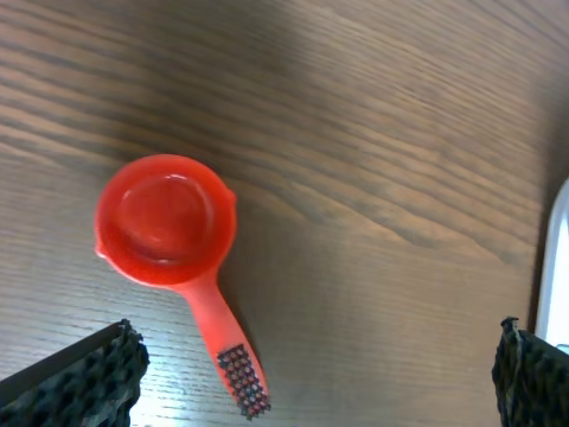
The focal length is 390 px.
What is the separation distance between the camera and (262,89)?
24.1 cm

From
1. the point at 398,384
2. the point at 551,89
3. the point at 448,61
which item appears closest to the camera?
the point at 398,384

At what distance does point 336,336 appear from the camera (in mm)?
245

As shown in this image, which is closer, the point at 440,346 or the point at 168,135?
the point at 168,135

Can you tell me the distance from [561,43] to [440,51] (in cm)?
13.3

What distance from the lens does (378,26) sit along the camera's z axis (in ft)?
0.87

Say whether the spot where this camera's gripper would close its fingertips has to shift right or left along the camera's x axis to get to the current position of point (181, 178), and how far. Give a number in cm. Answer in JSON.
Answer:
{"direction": "left", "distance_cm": 6.2}

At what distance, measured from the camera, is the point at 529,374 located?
7.8 cm

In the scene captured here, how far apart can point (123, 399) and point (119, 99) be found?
0.17 meters

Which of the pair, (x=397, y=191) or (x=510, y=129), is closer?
(x=397, y=191)

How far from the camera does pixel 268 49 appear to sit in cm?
24.4

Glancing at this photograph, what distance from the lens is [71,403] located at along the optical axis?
0.08m

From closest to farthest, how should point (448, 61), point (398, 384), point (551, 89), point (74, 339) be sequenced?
point (74, 339), point (398, 384), point (448, 61), point (551, 89)

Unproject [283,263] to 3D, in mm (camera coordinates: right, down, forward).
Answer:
(0, 31, 239)

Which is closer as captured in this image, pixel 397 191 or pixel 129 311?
pixel 129 311

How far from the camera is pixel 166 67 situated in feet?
0.75

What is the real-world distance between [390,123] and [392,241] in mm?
82

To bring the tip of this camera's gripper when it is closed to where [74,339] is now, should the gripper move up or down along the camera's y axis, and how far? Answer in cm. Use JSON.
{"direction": "down", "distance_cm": 3.1}

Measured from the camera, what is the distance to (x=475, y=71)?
11.24 inches

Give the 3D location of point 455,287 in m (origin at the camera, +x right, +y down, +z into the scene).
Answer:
(0.126, 0.054, 0.271)

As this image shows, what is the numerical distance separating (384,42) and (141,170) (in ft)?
0.61

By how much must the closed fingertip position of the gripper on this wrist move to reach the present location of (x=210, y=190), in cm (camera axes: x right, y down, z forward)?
(-4.7, -4.6, 11.2)

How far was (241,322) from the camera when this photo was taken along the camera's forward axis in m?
0.23

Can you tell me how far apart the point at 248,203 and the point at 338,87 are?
0.325 ft

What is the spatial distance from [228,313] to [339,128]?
0.444 ft

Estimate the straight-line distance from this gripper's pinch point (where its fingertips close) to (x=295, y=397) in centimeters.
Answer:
16.3

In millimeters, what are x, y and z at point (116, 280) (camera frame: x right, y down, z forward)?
(-89, 36, 215)
